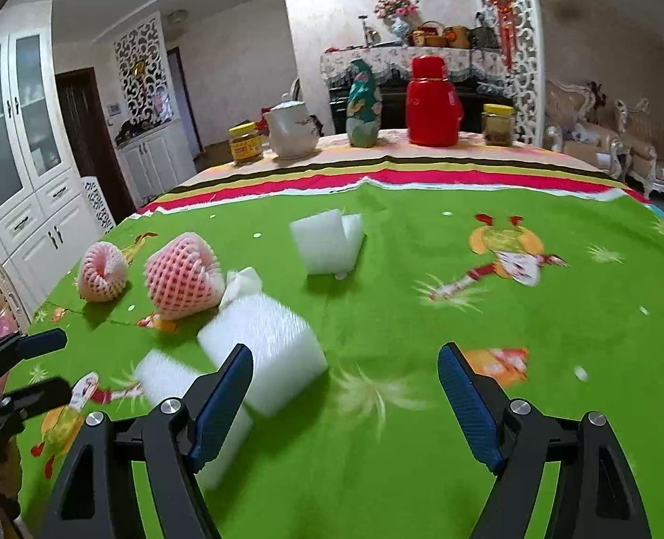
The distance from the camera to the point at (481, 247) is 28.9 cm.
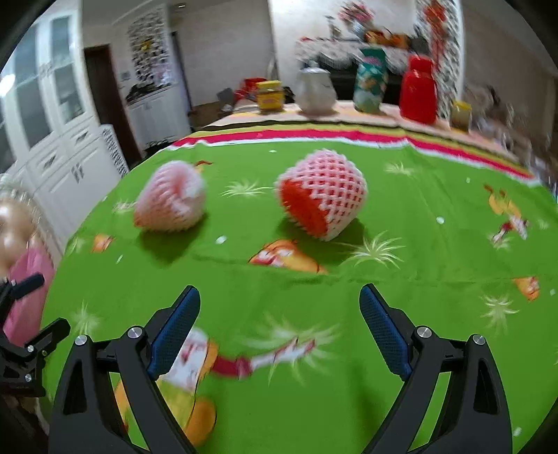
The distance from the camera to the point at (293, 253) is 20.3 cm.
